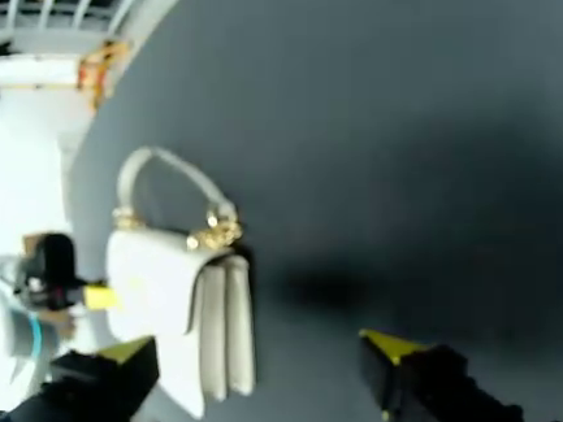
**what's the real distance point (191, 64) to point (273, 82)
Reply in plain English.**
From point (191, 64) to point (273, 82) it is 115 mm.

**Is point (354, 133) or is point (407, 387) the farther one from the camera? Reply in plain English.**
Measured from the camera, the farther of point (354, 133) and point (407, 387) is point (354, 133).

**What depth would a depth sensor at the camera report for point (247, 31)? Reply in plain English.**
Point (247, 31) has a depth from the camera of 186 mm.

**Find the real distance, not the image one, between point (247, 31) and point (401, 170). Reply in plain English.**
Taking depth into account, point (247, 31) and point (401, 170) are 159 mm apart.

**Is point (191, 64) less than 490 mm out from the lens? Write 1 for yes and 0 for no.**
1

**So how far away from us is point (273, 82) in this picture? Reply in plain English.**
Point (273, 82) sits 175 mm from the camera.

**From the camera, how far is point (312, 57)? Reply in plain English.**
The range from the camera to point (312, 57) is 154 mm.

